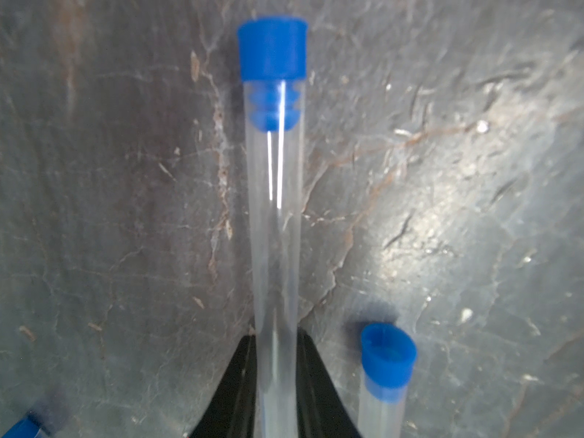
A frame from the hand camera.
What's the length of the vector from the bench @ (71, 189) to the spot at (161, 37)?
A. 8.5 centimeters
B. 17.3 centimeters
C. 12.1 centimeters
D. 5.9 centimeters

D. 5.9 centimeters

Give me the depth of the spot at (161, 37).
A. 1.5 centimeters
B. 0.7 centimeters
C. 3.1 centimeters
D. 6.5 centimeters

D. 6.5 centimeters

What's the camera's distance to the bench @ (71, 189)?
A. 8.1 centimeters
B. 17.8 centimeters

A. 8.1 centimeters

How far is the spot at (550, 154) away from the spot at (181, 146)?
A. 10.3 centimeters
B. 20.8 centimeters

A. 10.3 centimeters

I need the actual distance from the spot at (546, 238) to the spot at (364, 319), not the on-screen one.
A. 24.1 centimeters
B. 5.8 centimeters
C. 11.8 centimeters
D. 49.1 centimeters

B. 5.8 centimeters

